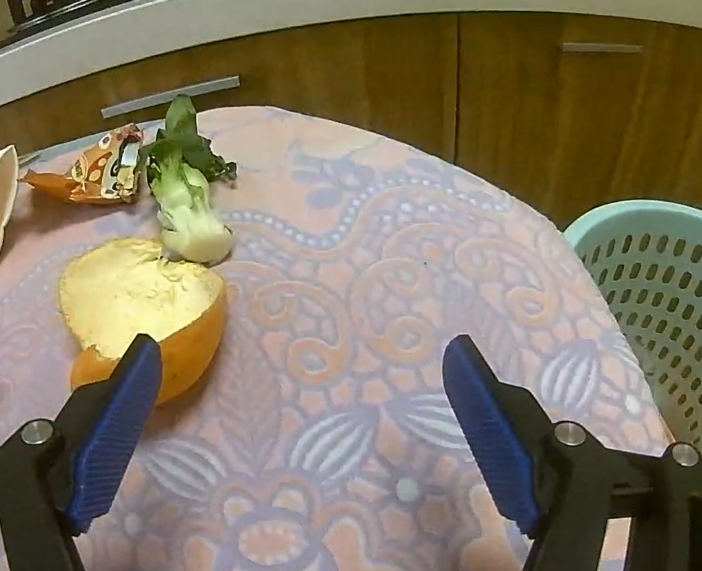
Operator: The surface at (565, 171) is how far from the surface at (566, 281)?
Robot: 425 mm
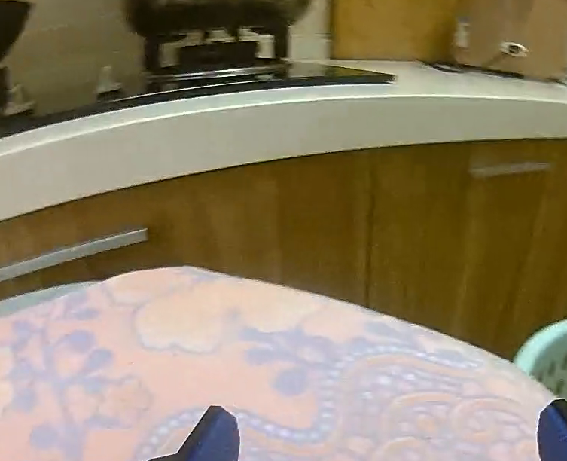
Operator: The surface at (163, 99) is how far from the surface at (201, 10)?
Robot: 204 mm
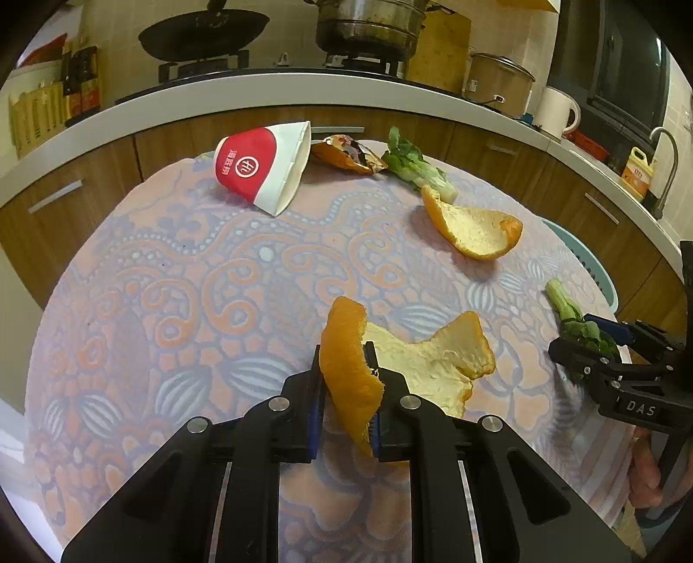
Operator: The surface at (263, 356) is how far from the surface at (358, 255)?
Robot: 96 mm
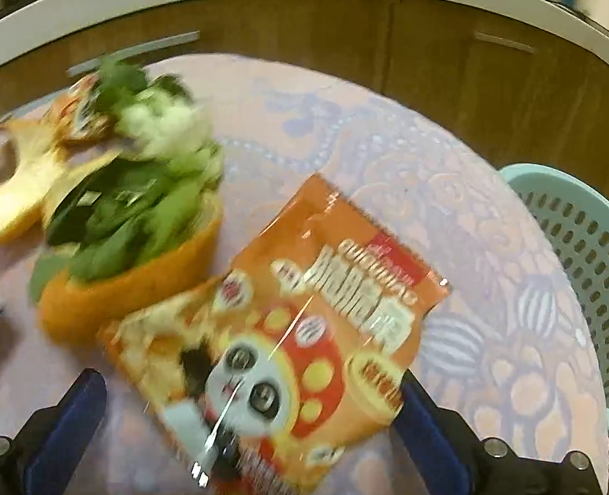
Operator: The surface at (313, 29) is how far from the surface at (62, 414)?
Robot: 405 mm
